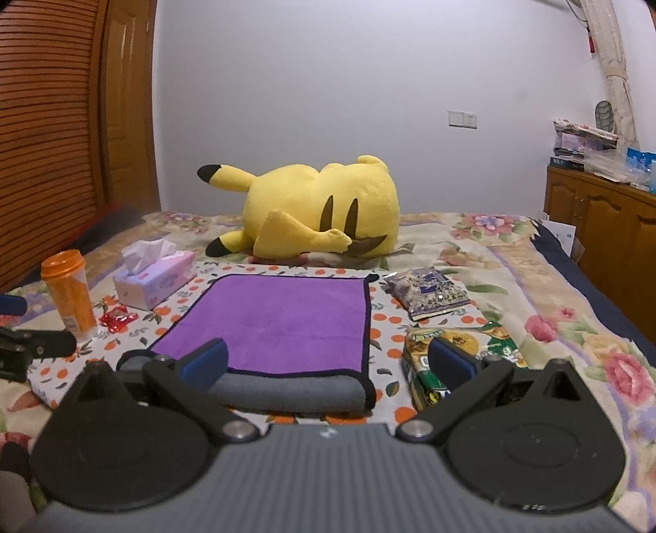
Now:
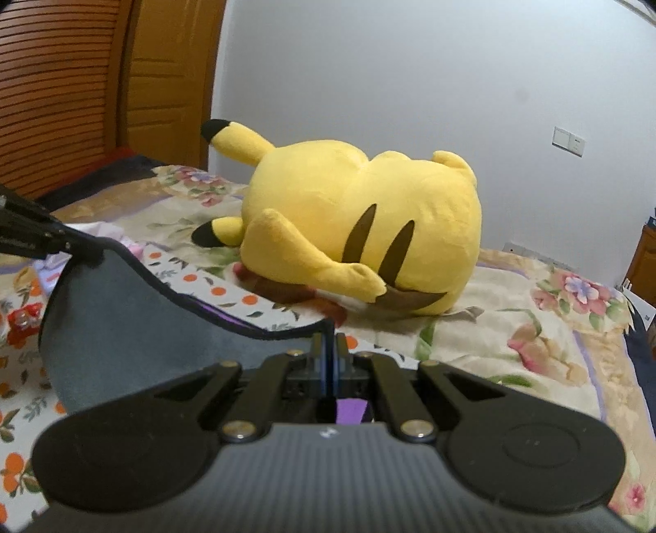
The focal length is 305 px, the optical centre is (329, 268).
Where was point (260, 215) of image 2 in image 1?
[270, 213]
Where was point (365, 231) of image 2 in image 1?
[330, 211]
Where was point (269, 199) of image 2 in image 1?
[266, 208]
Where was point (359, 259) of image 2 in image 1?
[331, 227]
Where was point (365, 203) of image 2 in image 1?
[325, 196]
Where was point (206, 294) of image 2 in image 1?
[244, 271]
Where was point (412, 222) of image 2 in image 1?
[356, 199]
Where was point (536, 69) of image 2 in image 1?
[424, 68]
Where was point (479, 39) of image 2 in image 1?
[373, 56]
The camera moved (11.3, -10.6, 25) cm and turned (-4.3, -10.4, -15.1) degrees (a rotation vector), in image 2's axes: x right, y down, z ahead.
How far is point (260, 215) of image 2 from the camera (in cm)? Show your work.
In image 1: (270, 213)
Lens distortion: small
Corrected for the turn = (270, 213) rotated by (4.3, 10.4, 15.1) degrees = (344, 184)
Shift in x = 344 − 260 = 84 px
Pixels from centre = 344 − 329 = 15 px
Depth = (focal length × move right − pixels from centre × move ahead) ÷ shift = (305 × 11.3 − 15 × 25) ÷ 84 = (3446.5 − 375) ÷ 84 = 3071.5 ÷ 84 = 36.6 cm
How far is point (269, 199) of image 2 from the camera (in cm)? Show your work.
In image 1: (266, 208)
Lens distortion: small
Corrected for the turn = (266, 208) rotated by (4.3, 10.4, 15.1) degrees = (342, 178)
Shift in x = 342 − 269 = 73 px
Pixels from centre = 342 − 329 = 13 px
Depth = (focal length × move right − pixels from centre × move ahead) ÷ shift = (305 × 11.3 − 13 × 25) ÷ 73 = (3446.5 − 325) ÷ 73 = 3121.5 ÷ 73 = 42.8 cm
